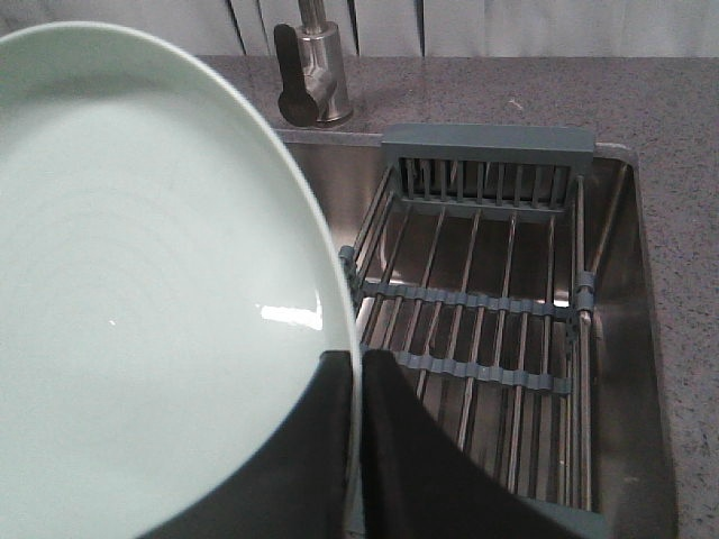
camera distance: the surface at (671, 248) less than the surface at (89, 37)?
nope
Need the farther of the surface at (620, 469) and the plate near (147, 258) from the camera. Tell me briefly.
I'd go with the surface at (620, 469).
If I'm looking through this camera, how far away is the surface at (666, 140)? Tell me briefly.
Looks like 19.4in.
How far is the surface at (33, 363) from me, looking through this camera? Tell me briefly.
Estimated at 6.8in.
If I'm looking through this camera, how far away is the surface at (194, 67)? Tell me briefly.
The camera is 5.9in from the surface at (194, 67).
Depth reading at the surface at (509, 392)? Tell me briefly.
Somewhere near 16.2in.
